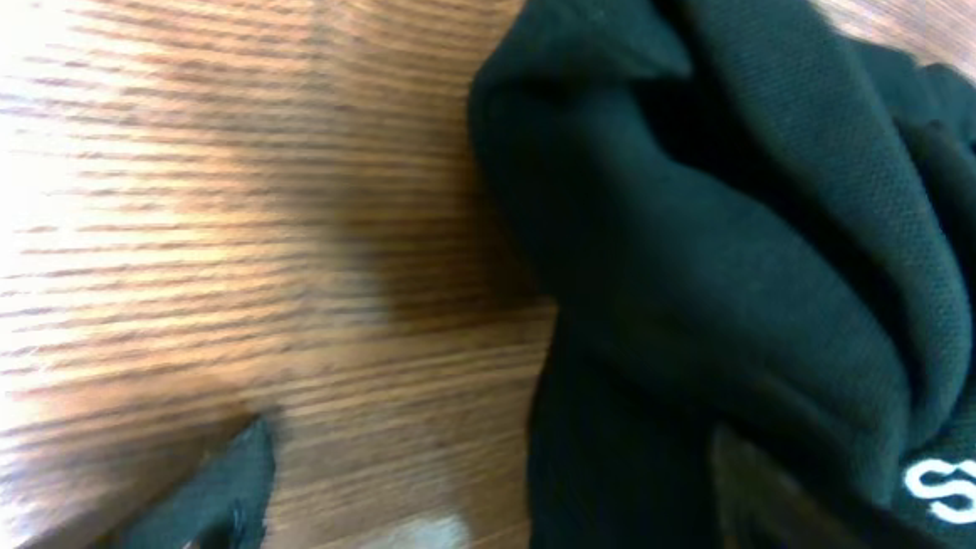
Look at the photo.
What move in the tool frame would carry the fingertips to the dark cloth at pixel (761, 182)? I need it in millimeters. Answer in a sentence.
The hand-frame displacement from the fingertips to the dark cloth at pixel (761, 182) is 40 millimeters to the right, 45 millimeters up and 6 millimeters forward.

